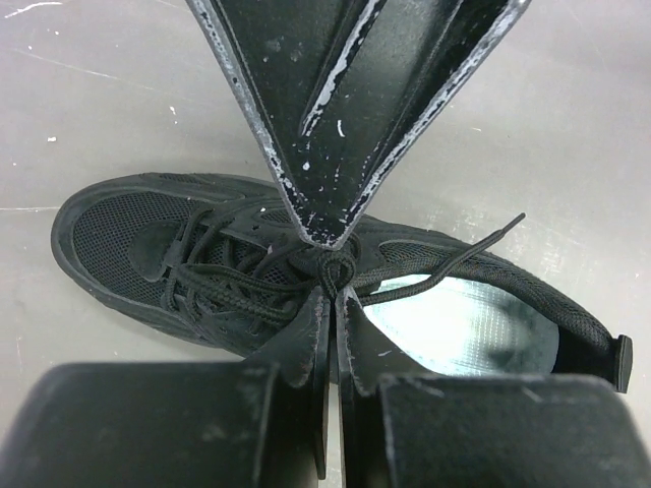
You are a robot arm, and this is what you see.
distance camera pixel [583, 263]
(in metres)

It's roughly 0.259 meters from the lens.

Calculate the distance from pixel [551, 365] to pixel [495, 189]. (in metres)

Somewhere around 0.123 meters.

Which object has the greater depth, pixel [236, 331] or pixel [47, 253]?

Pixel [47, 253] is more distant.

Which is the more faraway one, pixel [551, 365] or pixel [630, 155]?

pixel [630, 155]

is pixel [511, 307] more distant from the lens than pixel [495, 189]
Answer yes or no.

no

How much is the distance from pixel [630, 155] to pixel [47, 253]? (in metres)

Roughly 0.399 meters.

